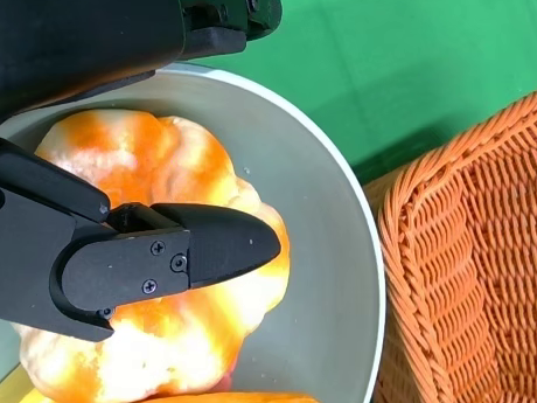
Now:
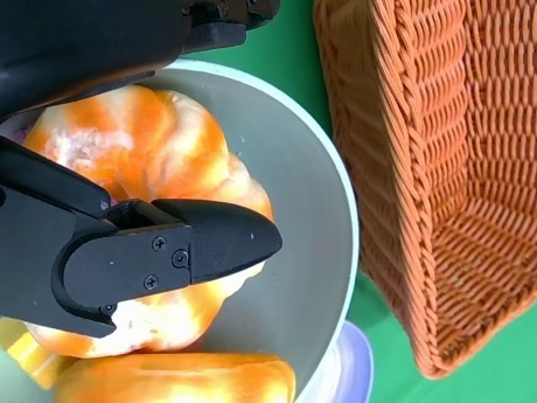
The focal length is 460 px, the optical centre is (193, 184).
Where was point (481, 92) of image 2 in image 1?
[496, 288]
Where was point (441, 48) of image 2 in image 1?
[449, 251]
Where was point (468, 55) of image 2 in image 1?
[476, 253]
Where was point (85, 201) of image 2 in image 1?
on the gripper
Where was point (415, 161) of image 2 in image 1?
[440, 391]
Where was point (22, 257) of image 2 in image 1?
on the gripper
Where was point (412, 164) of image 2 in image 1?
[438, 393]
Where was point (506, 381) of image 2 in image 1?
out of view
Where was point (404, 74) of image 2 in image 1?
[417, 313]
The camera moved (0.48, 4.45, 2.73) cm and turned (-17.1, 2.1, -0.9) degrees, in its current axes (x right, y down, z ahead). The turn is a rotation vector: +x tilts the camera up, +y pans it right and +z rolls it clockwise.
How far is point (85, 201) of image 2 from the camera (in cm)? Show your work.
Match in image 1: it moves with the camera, so can't triangulate
Depth ~ 11.6 cm
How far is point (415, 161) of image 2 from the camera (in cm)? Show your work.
Match in image 1: (440, 391)
Lens distortion: small
Corrected for the turn = (440, 391) rotated by (17.1, -2.1, 0.9) degrees = (398, 243)
Shift in y = 243 - 161 = 82 px
Pixels from centre = 243 - 184 = 59 px
Depth = (focal length * move down - pixels from centre * move ahead) / shift = (460 * 4.45 - 59 * 2.73) / 82 = (2047 - 161.07) / 82 = 1885.93 / 82 = 23.0 cm
